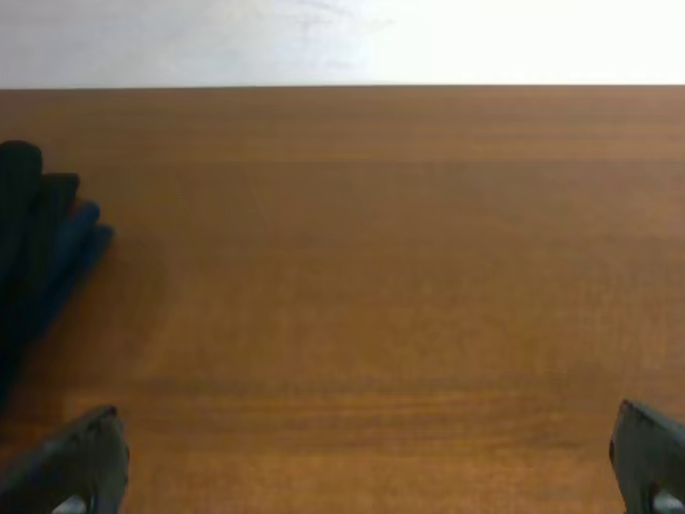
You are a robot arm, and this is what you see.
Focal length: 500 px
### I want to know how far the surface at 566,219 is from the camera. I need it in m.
0.394 m

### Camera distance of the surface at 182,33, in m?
0.553 m

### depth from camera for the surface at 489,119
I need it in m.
0.506 m

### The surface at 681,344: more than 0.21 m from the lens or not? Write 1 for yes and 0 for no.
1

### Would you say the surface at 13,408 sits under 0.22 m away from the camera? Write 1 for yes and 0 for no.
0

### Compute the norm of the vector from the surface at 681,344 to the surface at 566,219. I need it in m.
0.128 m

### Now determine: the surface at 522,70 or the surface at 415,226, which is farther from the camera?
the surface at 522,70

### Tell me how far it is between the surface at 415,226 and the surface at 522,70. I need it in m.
0.277 m

